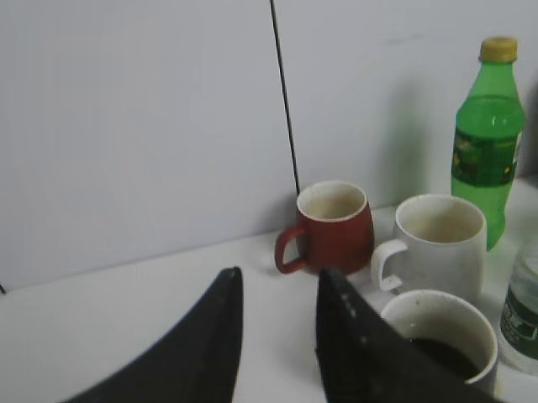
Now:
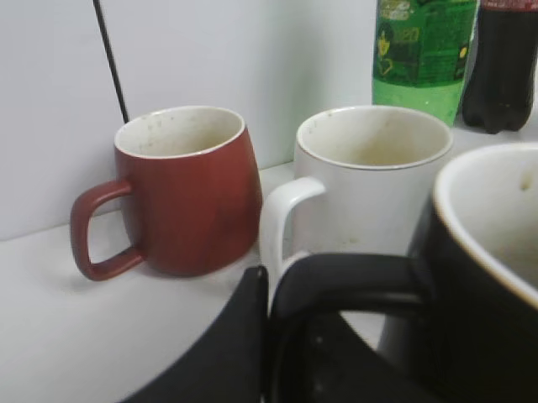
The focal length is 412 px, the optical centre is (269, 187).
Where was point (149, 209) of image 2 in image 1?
[313, 242]
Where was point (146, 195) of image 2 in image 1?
[313, 236]
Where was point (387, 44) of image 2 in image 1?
[458, 160]
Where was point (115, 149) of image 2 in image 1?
[297, 209]
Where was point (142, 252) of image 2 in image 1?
[306, 261]
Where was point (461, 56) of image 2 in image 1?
[506, 172]
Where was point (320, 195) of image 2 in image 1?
[405, 251]
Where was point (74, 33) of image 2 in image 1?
[277, 140]
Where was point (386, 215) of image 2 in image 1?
[438, 266]
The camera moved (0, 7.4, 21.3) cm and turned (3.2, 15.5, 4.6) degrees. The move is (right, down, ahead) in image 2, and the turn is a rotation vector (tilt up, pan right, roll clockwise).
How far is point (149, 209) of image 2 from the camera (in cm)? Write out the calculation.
Same point in image 1: (313, 242)
Lens distortion: small
Without the rotation = (313, 242) rotated by (-3.2, -15.5, -4.6) degrees = (206, 267)
Shift in y = 267 − 209 = 58 px
Pixels from centre = 267 − 187 = 80 px
Depth = (focal length × move down − pixels from centre × move ahead) ÷ shift = (412 × 7.4 − 80 × 21.3) ÷ 58 = (3048.8 − 1704) ÷ 58 = 1344.8 ÷ 58 = 23.2 cm
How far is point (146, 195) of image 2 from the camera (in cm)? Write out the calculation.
Same point in image 1: (313, 236)
Lens distortion: small
Without the rotation = (313, 236) rotated by (-3.2, -15.5, -4.6) degrees = (206, 261)
Shift in y = 261 − 195 = 66 px
Pixels from centre = 261 − 187 = 74 px
Depth = (focal length × move down − pixels from centre × move ahead) ÷ shift = (412 × 7.4 − 74 × 21.3) ÷ 66 = (3048.8 − 1576.2) ÷ 66 = 1472.6 ÷ 66 = 22.3 cm
